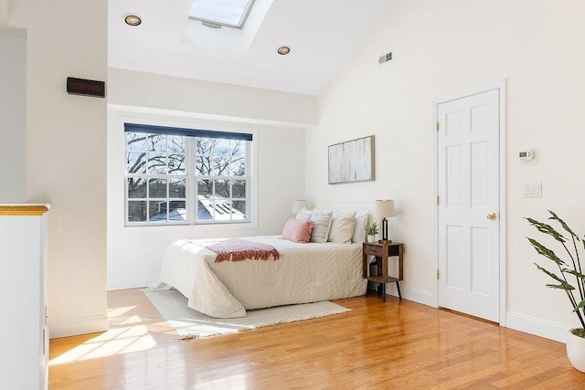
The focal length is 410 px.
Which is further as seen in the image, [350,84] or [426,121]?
[350,84]

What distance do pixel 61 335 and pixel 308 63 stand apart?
4145 mm

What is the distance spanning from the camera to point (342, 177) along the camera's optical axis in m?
5.56

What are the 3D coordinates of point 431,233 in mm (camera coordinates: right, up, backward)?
(1429, -394, -4234)

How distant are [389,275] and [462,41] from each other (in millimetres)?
2593

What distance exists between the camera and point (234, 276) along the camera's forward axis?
394cm

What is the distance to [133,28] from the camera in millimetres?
4383

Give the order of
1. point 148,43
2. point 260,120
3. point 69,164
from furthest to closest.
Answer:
point 260,120, point 148,43, point 69,164

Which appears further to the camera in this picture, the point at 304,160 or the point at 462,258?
the point at 304,160

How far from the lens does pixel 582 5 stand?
3014 millimetres

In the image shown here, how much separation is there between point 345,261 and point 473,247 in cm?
137

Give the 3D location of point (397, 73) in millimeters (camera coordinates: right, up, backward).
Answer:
(1184, 1375, -4672)

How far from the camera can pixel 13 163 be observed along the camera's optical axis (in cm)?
349

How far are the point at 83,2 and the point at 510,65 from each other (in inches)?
141

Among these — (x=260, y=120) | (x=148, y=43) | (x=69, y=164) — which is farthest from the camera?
(x=260, y=120)

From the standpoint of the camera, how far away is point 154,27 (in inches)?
173

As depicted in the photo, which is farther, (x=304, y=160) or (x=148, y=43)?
(x=304, y=160)

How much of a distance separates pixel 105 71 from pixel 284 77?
2695 millimetres

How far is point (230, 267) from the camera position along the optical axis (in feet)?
12.9

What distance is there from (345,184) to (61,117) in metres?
3.43

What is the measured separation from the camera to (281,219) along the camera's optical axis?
629 cm

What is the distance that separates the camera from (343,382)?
8.06 ft

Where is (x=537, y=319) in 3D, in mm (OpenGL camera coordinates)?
(1940, -983, -3266)
